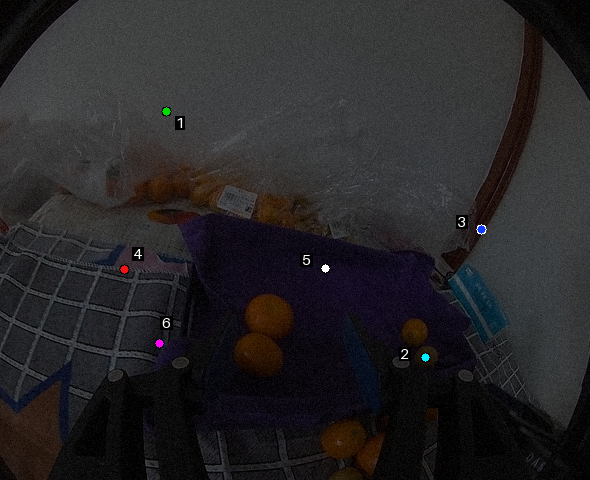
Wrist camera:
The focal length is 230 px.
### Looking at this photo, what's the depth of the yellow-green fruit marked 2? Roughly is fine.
8 inches.

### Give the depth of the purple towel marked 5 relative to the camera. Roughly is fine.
12 inches.

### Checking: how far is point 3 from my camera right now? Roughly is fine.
21 inches.

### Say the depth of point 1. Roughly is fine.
12 inches.

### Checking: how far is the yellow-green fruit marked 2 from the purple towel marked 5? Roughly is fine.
7 inches.

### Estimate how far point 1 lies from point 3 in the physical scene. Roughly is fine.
33 inches.

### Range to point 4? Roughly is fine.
7 inches.

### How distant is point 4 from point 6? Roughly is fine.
4 inches.

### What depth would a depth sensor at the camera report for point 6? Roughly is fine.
6 inches.

